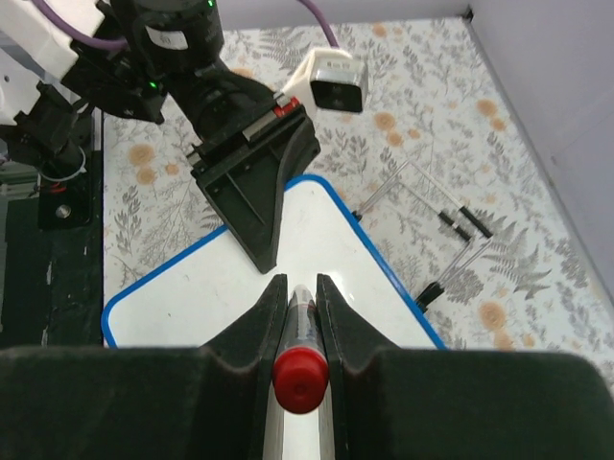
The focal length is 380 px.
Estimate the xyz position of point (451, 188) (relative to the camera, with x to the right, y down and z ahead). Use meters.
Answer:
(0.235, -0.075, 0.612)

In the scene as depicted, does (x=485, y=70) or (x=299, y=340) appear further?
(x=485, y=70)

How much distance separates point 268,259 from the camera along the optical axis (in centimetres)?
27.5

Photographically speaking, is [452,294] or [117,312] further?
[452,294]

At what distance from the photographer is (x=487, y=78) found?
721 millimetres

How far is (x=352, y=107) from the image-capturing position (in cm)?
31.5

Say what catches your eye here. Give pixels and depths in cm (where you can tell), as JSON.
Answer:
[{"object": "marker", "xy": [299, 379], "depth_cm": 6.9}, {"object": "board", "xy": [192, 297], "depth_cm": 28.6}, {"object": "wire stand", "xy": [462, 233]}]

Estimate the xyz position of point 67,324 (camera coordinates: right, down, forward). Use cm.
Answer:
(-30.7, 11.6, 47.7)

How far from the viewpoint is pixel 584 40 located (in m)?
0.57

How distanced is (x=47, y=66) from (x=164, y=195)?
0.26 meters

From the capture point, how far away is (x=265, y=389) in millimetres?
64

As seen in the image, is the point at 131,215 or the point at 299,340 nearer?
the point at 299,340

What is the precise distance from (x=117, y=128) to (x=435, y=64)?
58.4cm

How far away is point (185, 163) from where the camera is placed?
0.58m

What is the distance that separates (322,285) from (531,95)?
72.5 cm

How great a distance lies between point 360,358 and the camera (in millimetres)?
74

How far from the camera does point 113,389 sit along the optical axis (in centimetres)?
3.2

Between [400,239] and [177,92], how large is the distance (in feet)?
1.23
